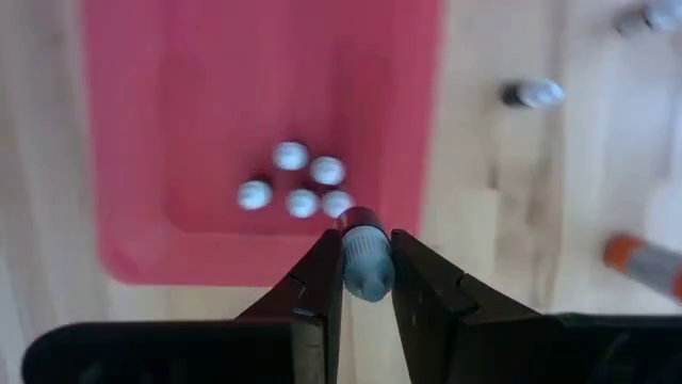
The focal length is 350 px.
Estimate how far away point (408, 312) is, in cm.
8.3
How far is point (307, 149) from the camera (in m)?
0.258
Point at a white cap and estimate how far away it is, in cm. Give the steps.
Pixel: (254, 196)
Edge pixels: (238, 195), (272, 195)
Apparent size = 272 - 238 = 34 px
True size: about 2.2 cm
Depth = focal length * true size / apparent size = 350 * 2.2 / 34 = 22.6 cm
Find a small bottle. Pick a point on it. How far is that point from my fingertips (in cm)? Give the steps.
Where the fingertips would meet: pixel (373, 252), depth: about 10.9 cm
Small bottle: pixel (534, 94), depth: about 22.9 cm
Forward = object depth - fingertip depth = 22.9 - 10.9 = 12.0 cm
Right of the fingertips: about 11.9 cm
Down from the fingertips: about -8.4 cm
Total distance = sqrt(forward^2 + right^2 + down^2) = sqrt(12.0^2 + 11.9^2 + (-8.4)^2) = 18.9 cm
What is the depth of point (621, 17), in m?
0.258
